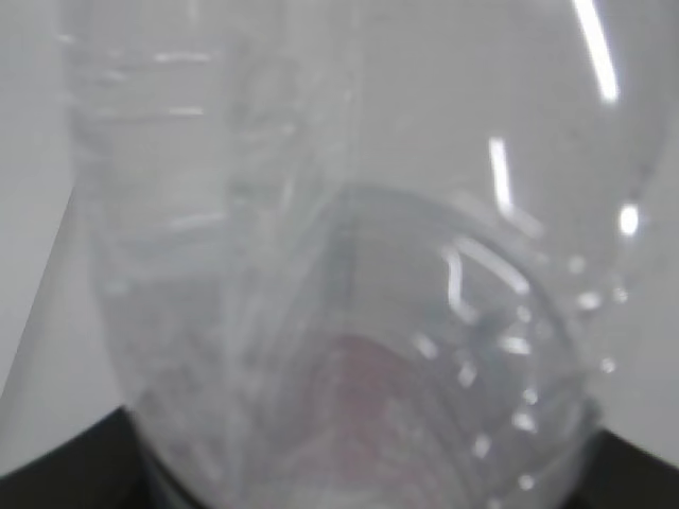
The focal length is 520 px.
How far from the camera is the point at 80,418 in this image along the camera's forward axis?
41.4cm

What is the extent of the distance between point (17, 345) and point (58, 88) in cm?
17.7

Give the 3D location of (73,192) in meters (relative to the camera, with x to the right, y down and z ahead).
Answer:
(-0.201, -0.032, 0.393)

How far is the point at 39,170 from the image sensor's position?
0.36m

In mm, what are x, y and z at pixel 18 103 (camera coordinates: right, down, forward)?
(-204, -83, 332)

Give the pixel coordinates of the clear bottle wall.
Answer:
(319,265)

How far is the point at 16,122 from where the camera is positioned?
333mm

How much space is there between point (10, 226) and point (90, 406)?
16.7cm

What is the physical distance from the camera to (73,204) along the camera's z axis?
0.39 metres

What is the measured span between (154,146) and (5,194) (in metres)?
0.10

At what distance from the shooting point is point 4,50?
0.32 m

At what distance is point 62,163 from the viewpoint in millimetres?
378

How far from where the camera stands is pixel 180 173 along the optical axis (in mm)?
343

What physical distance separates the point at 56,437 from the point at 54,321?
8.9cm

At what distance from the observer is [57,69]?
360 mm
